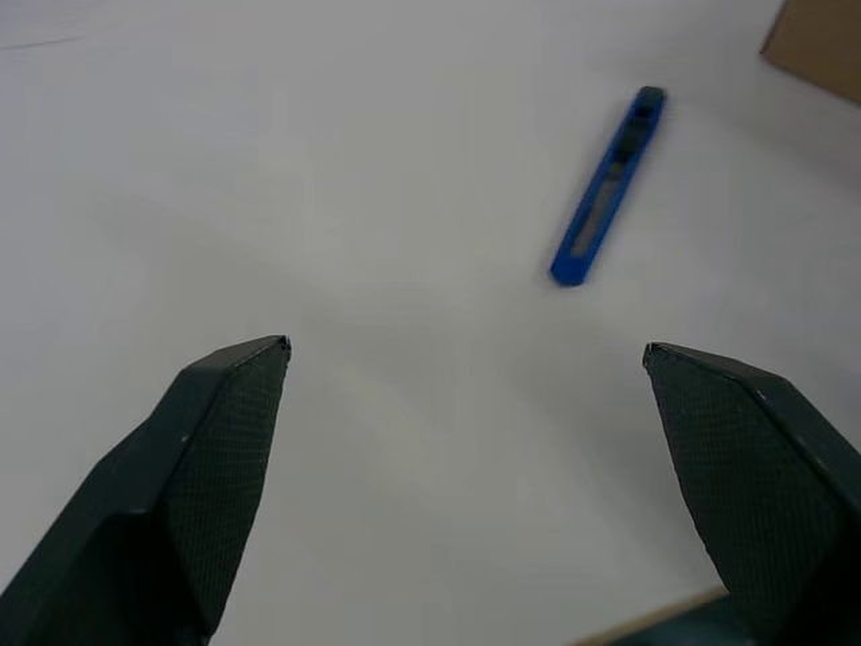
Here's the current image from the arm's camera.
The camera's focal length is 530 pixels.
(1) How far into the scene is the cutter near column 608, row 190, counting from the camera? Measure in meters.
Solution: About 0.224 m
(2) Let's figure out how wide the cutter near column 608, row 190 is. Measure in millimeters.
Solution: About 15 mm
